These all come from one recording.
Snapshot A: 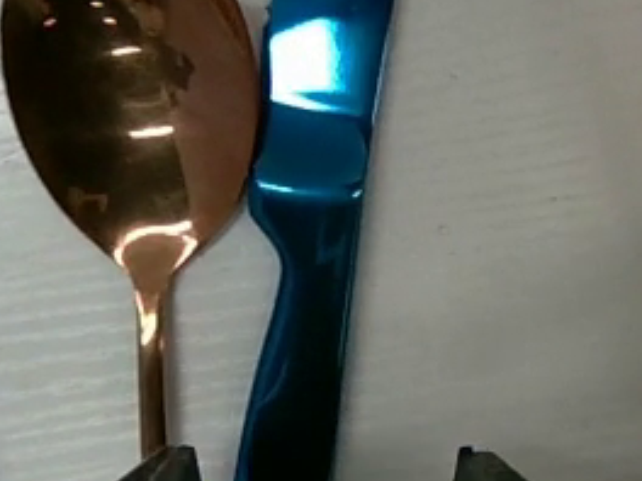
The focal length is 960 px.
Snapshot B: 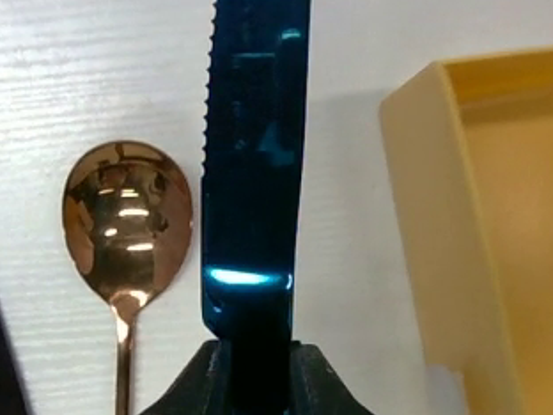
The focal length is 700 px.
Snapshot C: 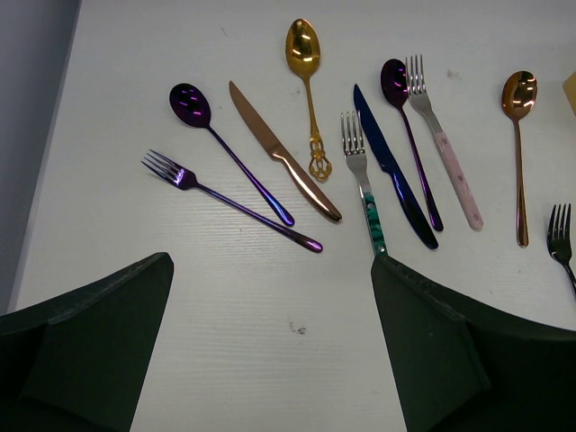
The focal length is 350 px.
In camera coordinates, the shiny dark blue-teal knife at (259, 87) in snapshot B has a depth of 133 mm.
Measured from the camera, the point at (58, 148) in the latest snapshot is 401 mm away.
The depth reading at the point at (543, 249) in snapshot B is 240 mm.
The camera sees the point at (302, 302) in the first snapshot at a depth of 157 mm.
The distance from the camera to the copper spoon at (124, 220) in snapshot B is 199 mm.
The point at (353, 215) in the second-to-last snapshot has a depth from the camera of 233 mm.
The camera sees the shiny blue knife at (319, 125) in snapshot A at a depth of 155 mm.
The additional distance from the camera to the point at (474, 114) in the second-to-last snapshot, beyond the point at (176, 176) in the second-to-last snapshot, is 32 mm.
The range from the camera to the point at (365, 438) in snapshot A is 163 mm.
